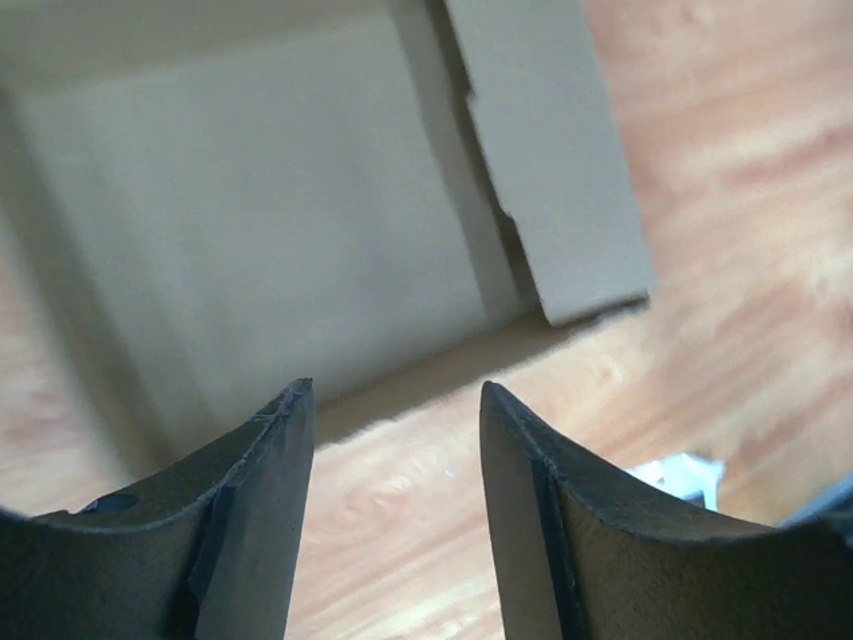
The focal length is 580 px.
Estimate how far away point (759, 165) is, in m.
0.404
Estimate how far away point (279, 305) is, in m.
0.285
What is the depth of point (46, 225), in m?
0.247
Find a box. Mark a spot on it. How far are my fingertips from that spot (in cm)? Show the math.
Where the fingertips would meet: at (396, 392), depth ≈ 14.9 cm
Box: at (301, 184), depth ≈ 28.6 cm
Forward = object depth - fingertip depth = 28.6 - 14.9 = 13.7 cm
Right of the fingertips ≈ -4.8 cm
Down from the fingertips ≈ -8.7 cm
Distance = sqrt(forward^2 + right^2 + down^2) = sqrt(13.7^2 + (-4.8)^2 + (-8.7)^2) = 16.9 cm
